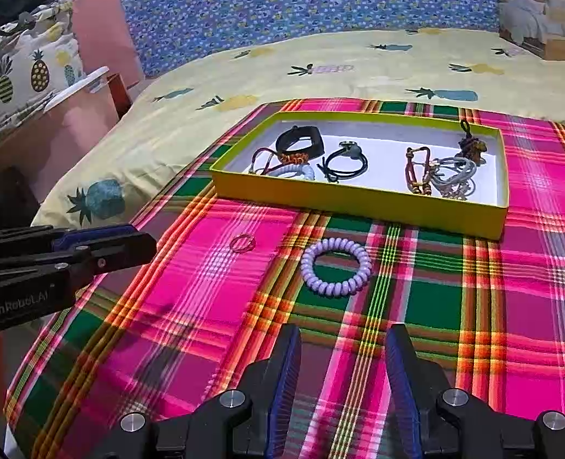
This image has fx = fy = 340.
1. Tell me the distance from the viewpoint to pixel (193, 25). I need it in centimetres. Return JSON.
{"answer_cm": 127.8}
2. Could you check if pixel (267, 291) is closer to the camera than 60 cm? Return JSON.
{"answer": true}
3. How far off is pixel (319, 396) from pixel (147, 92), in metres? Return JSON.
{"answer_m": 1.345}
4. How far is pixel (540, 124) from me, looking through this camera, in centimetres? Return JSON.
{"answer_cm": 35.0}
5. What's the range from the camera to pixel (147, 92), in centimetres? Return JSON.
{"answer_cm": 120.2}
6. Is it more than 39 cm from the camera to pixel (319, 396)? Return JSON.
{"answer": false}
